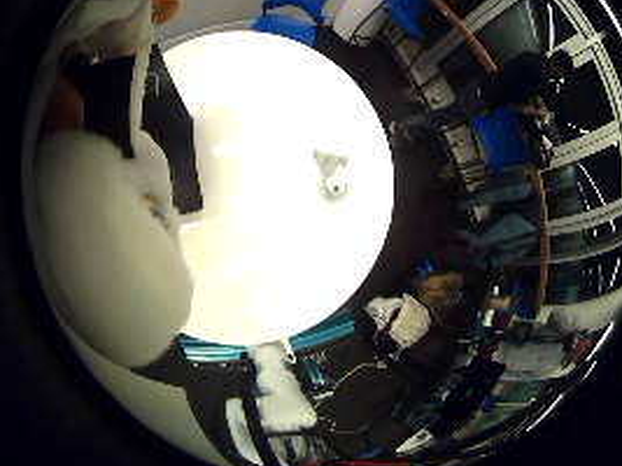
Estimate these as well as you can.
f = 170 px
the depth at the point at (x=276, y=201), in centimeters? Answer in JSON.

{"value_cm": 47.5}

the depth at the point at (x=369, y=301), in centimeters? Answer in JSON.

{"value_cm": 140.4}

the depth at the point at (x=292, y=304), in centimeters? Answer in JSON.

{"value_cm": 50.8}

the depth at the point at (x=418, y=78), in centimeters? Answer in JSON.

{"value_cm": 151.6}

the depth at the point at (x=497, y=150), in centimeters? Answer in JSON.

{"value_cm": 74.7}

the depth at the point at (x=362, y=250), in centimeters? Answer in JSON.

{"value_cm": 55.3}

